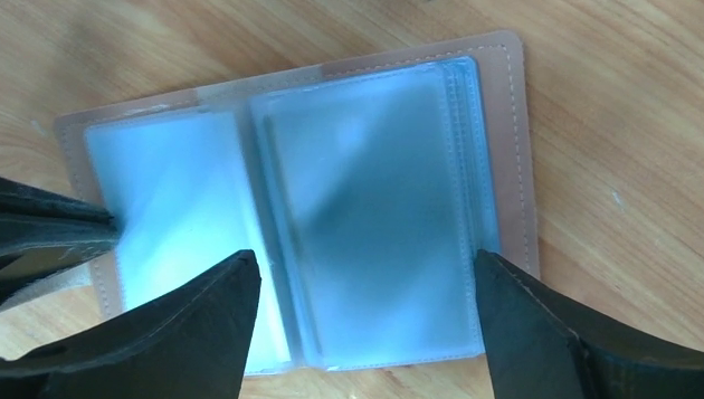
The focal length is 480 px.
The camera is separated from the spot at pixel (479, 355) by 16.7 centimetres.
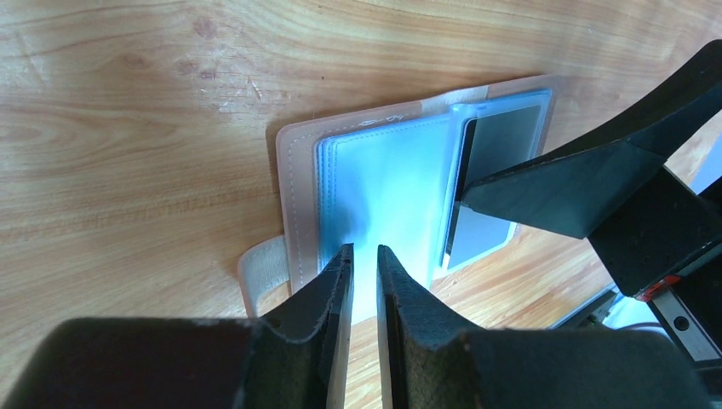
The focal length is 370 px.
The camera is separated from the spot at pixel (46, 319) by 10.1 centimetres.
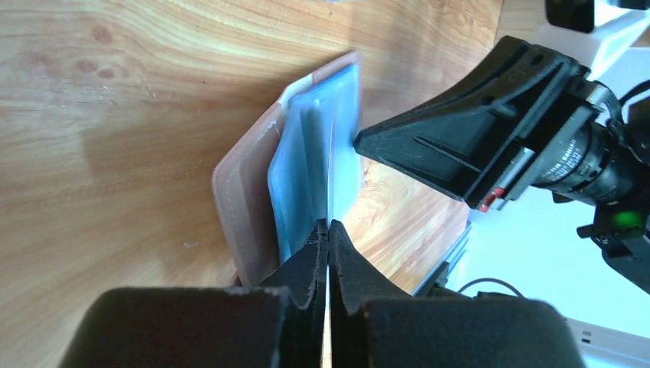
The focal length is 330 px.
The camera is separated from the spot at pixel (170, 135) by 12.6 centimetres.
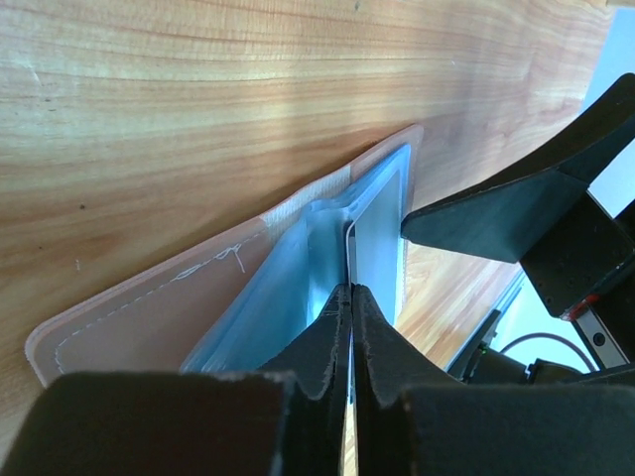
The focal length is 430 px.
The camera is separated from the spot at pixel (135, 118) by 8.8 centimetres.
